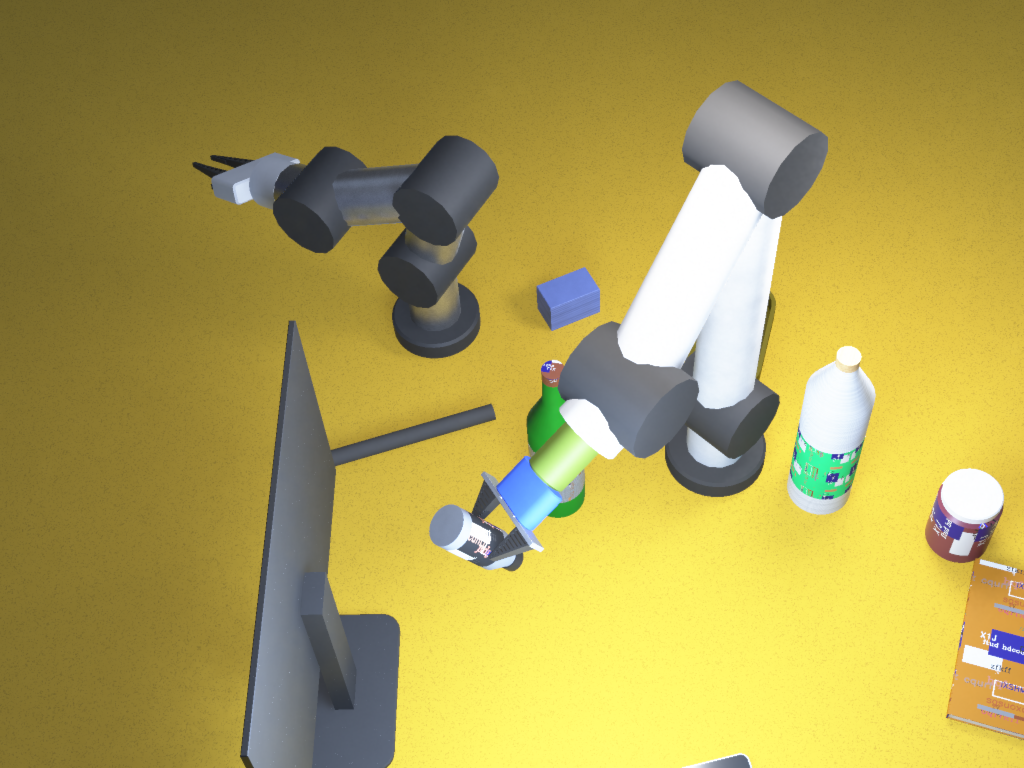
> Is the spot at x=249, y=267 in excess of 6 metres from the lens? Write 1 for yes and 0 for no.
0
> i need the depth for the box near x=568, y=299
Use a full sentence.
Relative to the camera, the box near x=568, y=299 sits at a depth of 2.22 metres.
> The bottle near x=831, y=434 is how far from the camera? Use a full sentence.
The estimated depth of the bottle near x=831, y=434 from the camera is 1.88 metres.
